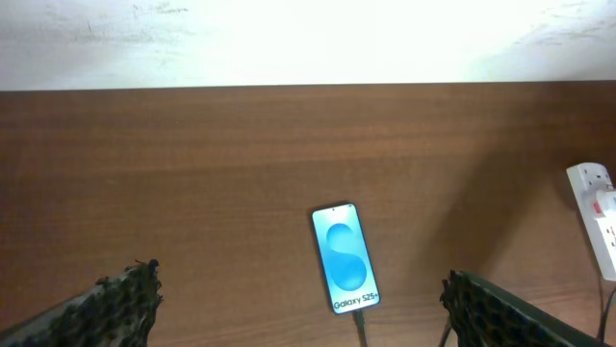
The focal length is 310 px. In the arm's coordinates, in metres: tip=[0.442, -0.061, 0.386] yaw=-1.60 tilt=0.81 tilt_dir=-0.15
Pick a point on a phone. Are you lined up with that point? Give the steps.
Phone: at (343, 250)
Spot straight below the gripper: (273, 285)
Offset right in the image ≈ 0.105 m
Offset up in the image ≈ 0.052 m
Image right, in the arm's axes = (cos(yaw), sin(yaw)) = (cos(-1.60), sin(-1.60)) = (-0.029, -1.000)
Image up, in the arm's axes = (-sin(yaw), cos(yaw)) = (1.000, -0.029)
Move = offset right × image right + offset up × image up = 0.105 × (-0.029, -1.000) + 0.052 × (1.000, -0.029) = (0.049, -0.107) m
Goal = tip + move = (0.442, -0.061) + (0.049, -0.107) = (0.491, -0.168) m
Distance to move = √(0.049² + (-0.107)²) = 0.118 m
Lined up (within 0.02 m)? 0.118 ≥ 0.02, so no
